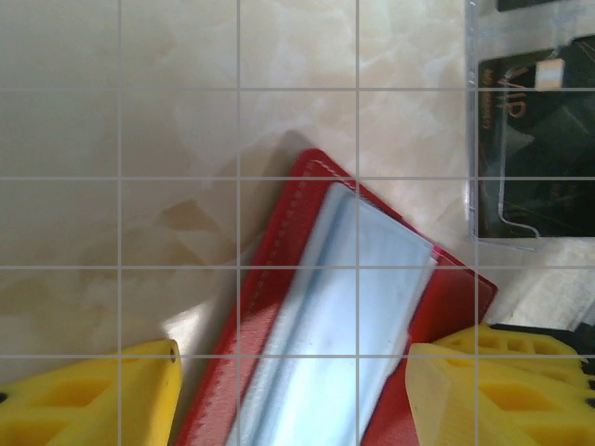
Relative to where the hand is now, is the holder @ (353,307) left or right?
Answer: right
